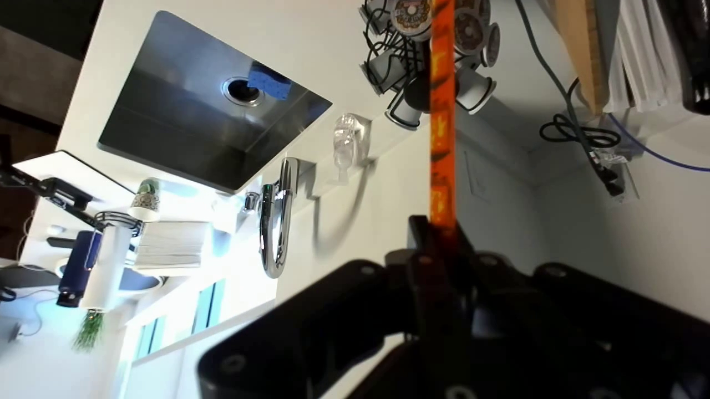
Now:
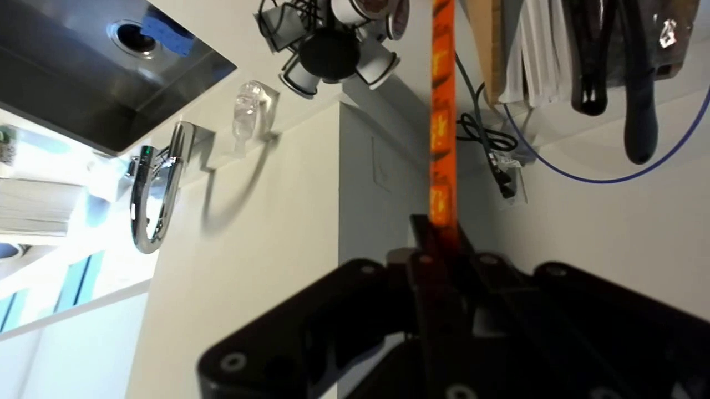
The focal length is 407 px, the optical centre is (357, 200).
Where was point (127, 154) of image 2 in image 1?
[243, 191]
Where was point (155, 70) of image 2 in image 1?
[258, 114]
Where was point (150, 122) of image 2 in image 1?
[258, 161]
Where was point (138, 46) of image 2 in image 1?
[245, 96]
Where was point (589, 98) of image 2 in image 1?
[702, 97]
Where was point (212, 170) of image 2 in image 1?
[317, 198]
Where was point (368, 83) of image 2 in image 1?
[467, 109]
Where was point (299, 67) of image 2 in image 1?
[403, 104]
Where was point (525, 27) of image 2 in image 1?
[623, 40]
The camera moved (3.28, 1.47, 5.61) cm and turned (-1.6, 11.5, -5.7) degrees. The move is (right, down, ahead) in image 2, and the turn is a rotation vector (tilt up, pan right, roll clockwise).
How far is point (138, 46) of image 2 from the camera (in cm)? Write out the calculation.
Same point in image 1: (245, 96)
Lens distortion: small
Without the rotation = (245, 96) rotated by (1.6, -11.5, 5.7) degrees = (162, 59)
Disparity in x = 162 - 138 = 24 px
Pixels from centre = 162 - 357 = -195 px
Depth = (focal length × move right - pixels from centre × move ahead) / disparity = (407 × 3.28 - (-195) × 5.61) / 24 = (1334.96 - (-1093.95)) / 24 = 2428.91 / 24 = 101.2 cm
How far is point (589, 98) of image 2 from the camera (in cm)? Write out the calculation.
Same point in image 1: (702, 97)
Lens distortion: small
Without the rotation = (702, 97) rotated by (1.6, -11.5, 5.7) degrees = (590, 126)
Disparity in y = 126 - 98 = 28 px
Pixels from centre = 126 - 200 = -74 px
Depth = (focal length × move down - pixels from centre × move ahead) / disparity = (407 × 1.47 - (-74) × 5.61) / 28 = (598.29 - (-415.14)) / 28 = 1013.43 / 28 = 36.2 cm
